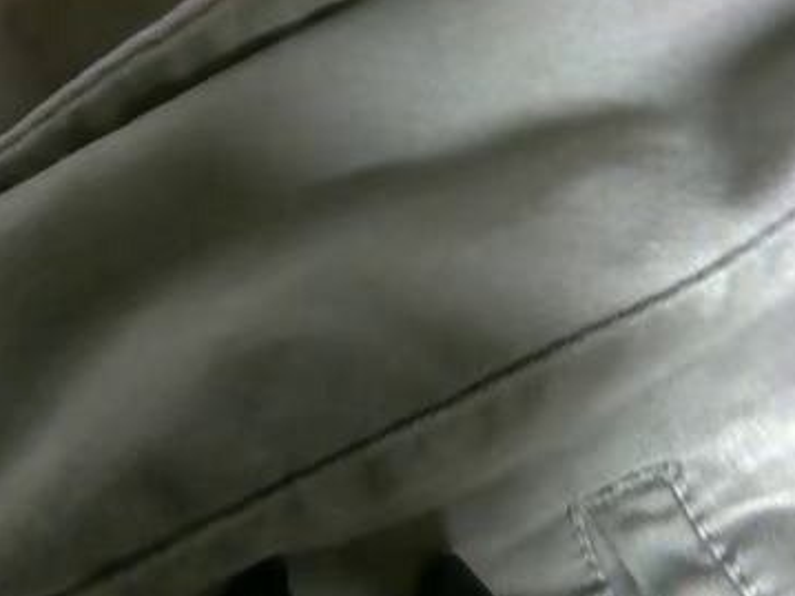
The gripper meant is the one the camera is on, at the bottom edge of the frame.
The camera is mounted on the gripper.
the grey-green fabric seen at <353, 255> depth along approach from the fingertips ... 13 mm
